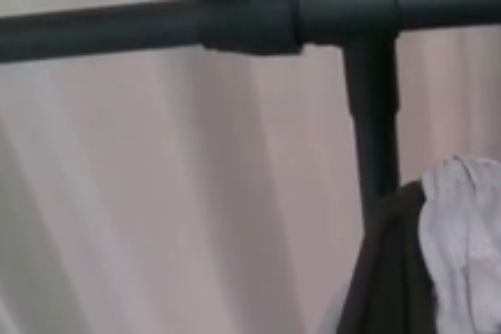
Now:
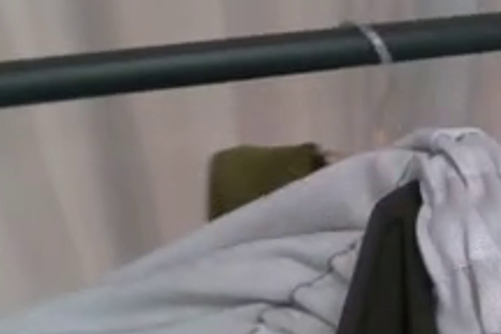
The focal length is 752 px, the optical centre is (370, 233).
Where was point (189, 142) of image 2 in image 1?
out of view
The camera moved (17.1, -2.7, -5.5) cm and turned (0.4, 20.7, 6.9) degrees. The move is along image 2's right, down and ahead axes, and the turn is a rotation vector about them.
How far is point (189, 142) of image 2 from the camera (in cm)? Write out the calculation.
In image 1: out of view, so can't triangulate
Depth by eye ~ 121.2 cm
